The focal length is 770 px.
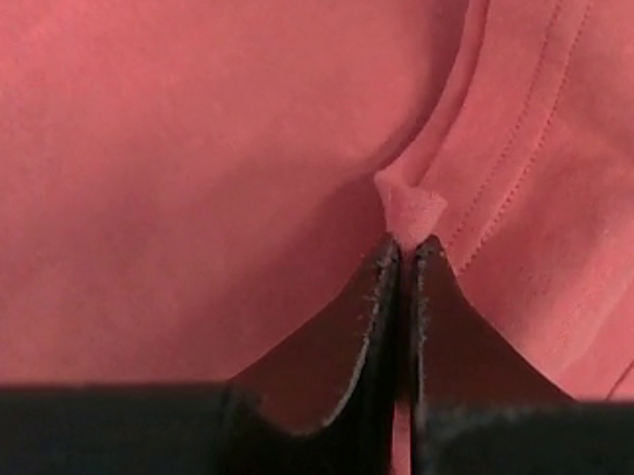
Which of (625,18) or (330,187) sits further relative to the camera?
(330,187)

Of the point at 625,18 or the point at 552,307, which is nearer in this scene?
the point at 625,18

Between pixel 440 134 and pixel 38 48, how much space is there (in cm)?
8.7

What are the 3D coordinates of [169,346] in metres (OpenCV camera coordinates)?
(-0.031, 0.023, 0.175)

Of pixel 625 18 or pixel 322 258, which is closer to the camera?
pixel 625 18

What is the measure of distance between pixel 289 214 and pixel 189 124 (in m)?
0.030

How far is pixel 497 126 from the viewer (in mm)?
172

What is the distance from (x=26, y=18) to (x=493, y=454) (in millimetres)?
153

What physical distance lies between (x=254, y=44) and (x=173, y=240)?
4.7 cm

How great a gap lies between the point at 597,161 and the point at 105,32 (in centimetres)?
11.5

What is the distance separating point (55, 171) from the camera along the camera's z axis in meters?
0.165

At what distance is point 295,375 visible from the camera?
0.087m

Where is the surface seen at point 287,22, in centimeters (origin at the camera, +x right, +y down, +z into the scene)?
(-0.7, -5.0, 17.7)

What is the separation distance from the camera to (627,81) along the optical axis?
168 millimetres

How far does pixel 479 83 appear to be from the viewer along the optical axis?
6.72 inches

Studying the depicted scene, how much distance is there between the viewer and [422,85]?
0.620 feet

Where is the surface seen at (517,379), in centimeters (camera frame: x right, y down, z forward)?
(2.2, 1.6, 8.4)

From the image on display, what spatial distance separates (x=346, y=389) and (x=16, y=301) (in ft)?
0.338

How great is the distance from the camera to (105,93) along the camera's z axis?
0.166 metres

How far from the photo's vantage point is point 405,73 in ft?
0.614

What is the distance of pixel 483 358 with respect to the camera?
9.0 centimetres
